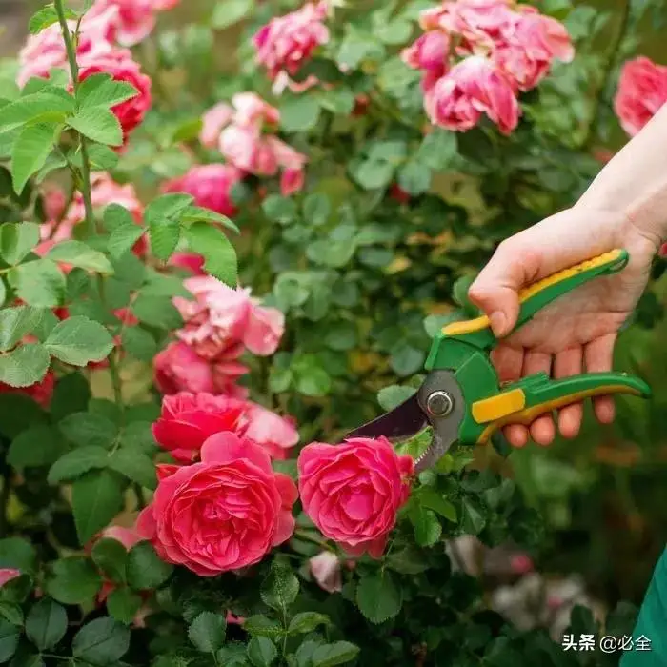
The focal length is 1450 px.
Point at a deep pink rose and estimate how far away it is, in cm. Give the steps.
Pixel: (221, 509)
Edge pixels: (154, 543), (286, 476)
Size in pixels = √((286 - 154)² + (543 - 476)²) = 148 px
Physical size ≈ 8.1 cm
Depth = focal length × physical size / size in pixels = 1450 × 8.1 / 148 = 79.4 cm
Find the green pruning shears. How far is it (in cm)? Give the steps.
Pixel: (476, 380)
Edge pixels: (351, 434), (628, 257)
Size in pixels = √((628 - 351)² + (434 - 257)²) = 329 px
Physical size ≈ 18.8 cm
Depth = focal length × physical size / size in pixels = 1450 × 18.8 / 329 = 82.9 cm
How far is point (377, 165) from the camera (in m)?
1.034
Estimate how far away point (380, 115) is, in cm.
111.5
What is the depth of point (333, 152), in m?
1.121
